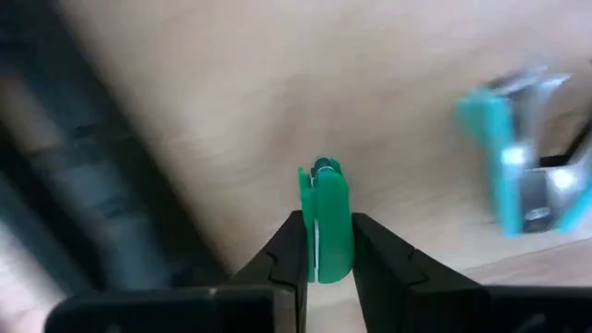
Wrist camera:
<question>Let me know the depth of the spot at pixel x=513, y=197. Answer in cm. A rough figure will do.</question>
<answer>About 9 cm.</answer>
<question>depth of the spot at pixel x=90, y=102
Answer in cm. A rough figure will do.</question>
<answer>Depth: 10 cm.</answer>
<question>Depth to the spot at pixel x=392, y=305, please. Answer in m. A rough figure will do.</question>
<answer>It's roughly 0.06 m from the lens.</answer>
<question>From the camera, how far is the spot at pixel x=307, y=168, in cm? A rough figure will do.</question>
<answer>I'd say 11 cm.</answer>
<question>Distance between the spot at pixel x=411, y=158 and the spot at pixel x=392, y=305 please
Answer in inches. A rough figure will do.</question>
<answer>About 2 in apart.</answer>
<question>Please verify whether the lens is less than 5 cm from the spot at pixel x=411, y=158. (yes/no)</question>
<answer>No.</answer>
